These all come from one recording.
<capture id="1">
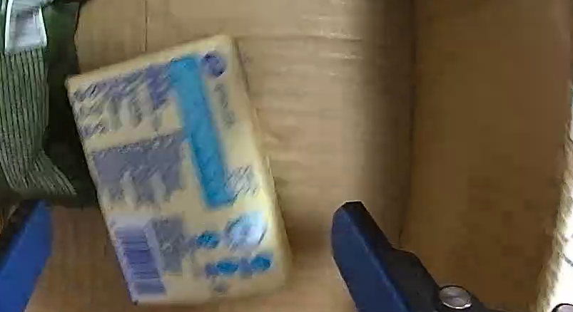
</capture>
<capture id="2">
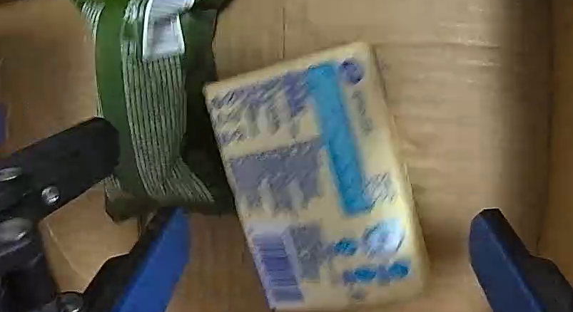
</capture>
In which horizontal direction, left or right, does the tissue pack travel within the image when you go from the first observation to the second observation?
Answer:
right
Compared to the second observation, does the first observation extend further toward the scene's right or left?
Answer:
right
